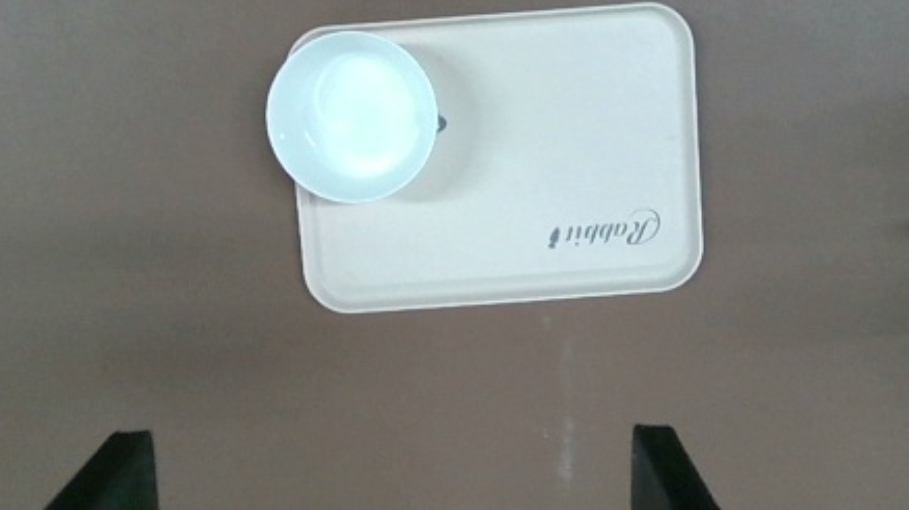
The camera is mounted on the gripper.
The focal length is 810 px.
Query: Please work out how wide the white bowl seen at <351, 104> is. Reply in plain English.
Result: 11.8 cm or so.
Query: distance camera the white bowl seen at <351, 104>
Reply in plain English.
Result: The camera is 59.0 cm from the white bowl seen at <351, 104>.
